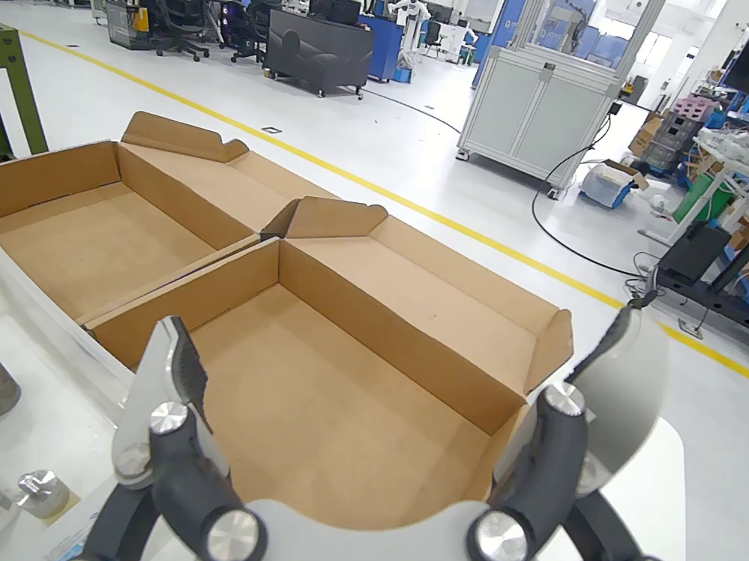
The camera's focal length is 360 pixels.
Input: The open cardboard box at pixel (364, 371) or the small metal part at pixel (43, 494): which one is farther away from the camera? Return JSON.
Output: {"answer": "open cardboard box"}
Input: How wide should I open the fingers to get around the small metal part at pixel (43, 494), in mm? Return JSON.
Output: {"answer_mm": 36}
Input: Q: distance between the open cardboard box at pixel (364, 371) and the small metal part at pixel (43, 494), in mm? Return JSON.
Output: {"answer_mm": 272}
